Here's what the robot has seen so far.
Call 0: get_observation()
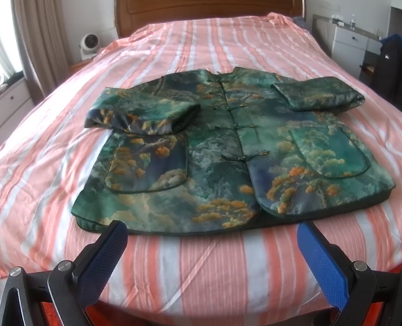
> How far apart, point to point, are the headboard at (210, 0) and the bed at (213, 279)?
198 cm.
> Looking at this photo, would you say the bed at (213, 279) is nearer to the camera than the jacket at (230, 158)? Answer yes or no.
Yes.
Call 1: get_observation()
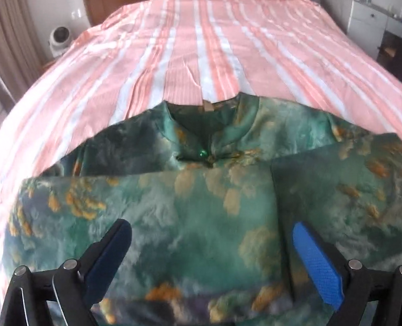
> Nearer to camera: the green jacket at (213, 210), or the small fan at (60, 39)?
The green jacket.
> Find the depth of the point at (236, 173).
20 cm.
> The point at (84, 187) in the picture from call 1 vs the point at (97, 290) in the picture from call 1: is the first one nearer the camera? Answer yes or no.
No.
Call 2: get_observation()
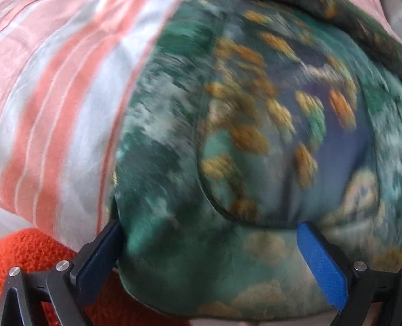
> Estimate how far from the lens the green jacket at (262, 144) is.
9 cm.
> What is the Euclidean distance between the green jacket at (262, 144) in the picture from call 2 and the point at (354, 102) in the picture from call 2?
9 cm.
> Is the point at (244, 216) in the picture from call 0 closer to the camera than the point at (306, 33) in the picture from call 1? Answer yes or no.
Yes.
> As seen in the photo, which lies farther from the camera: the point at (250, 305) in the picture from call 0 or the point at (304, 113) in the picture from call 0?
The point at (304, 113) in the picture from call 0.
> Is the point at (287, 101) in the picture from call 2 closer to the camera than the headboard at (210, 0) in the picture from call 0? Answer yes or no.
Yes.
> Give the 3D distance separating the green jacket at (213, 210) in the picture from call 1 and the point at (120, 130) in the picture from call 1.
20 cm.
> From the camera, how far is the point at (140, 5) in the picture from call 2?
14 cm.
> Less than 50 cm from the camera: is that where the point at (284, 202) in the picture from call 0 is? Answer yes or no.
Yes.
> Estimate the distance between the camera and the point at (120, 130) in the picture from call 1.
29 cm.
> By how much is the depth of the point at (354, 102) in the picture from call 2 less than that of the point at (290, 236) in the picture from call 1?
5 cm.
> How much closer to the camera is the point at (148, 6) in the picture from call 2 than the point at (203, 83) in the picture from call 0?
37 cm.
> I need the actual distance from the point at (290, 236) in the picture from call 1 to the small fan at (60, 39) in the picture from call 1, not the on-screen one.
207 cm.
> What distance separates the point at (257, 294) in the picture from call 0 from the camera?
18 cm.
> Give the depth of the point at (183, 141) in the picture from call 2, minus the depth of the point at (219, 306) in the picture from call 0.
-10 cm.
